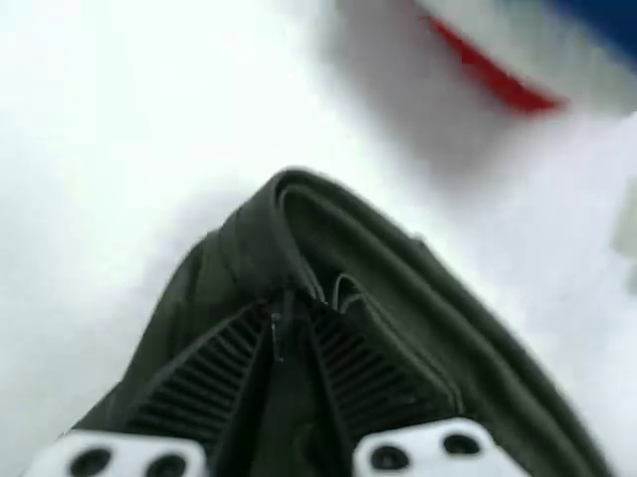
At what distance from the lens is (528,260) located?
155 millimetres

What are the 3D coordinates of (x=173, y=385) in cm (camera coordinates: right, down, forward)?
(-2.9, 3.0, 9.1)

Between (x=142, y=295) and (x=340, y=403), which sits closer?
(x=340, y=403)

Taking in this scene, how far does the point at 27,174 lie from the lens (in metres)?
0.159

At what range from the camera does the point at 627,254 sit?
15.4cm

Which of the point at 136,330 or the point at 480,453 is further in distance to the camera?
the point at 136,330

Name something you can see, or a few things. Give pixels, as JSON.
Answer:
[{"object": "dark shirt", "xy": [418, 298]}]

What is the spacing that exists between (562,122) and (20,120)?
0.617ft

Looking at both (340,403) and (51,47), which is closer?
(340,403)

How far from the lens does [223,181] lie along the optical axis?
0.515 ft

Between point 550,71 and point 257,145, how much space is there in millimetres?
91

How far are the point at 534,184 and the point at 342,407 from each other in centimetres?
10.9

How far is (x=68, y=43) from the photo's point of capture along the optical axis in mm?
158

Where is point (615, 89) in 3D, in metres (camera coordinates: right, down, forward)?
(0.070, -0.035, 0.106)

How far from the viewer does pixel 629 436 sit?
155mm

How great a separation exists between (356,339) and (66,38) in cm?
14.5

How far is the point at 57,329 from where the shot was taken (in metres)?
0.160

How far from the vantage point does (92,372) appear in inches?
6.27
